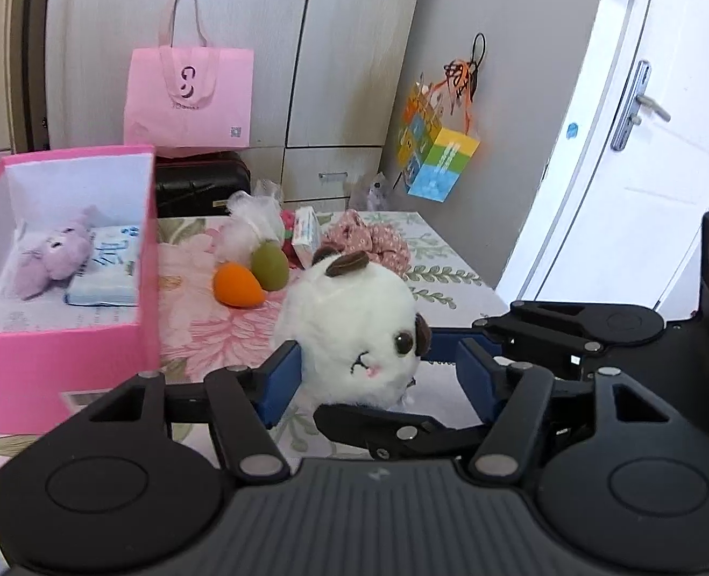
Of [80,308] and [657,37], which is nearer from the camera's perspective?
[80,308]

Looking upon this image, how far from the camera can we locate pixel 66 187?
37.1 centimetres

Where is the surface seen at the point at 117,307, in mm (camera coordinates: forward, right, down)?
(340, -229, 23)

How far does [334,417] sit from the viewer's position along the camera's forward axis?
15.4 centimetres

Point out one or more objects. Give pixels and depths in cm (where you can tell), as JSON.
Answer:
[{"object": "pink box", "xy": [49, 354], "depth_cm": 18.5}, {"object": "tissue packet", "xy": [306, 235], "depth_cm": 43.8}, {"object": "orange sponge", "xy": [236, 286], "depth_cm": 37.2}, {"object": "pink tote bag", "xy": [189, 96], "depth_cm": 81.9}, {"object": "purple plush", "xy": [51, 260], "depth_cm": 31.5}, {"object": "white mesh puff", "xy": [248, 219]}]

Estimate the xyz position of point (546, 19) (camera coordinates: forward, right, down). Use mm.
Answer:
(624, 394, -552)

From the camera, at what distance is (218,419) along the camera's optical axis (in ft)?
0.26

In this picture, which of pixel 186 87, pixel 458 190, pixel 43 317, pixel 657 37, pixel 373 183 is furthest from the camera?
pixel 373 183

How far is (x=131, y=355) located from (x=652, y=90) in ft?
3.38

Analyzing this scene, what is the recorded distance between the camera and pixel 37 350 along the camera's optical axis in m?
0.18

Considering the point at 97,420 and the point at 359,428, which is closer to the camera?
the point at 97,420

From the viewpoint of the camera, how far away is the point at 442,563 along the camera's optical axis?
0.04m

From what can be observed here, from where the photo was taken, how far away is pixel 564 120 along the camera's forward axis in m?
0.65

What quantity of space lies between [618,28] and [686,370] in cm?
77.0

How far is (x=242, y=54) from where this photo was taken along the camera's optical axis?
838mm

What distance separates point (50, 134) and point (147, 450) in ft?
3.74

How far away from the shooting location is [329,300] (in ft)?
0.53

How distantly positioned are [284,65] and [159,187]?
48.4cm
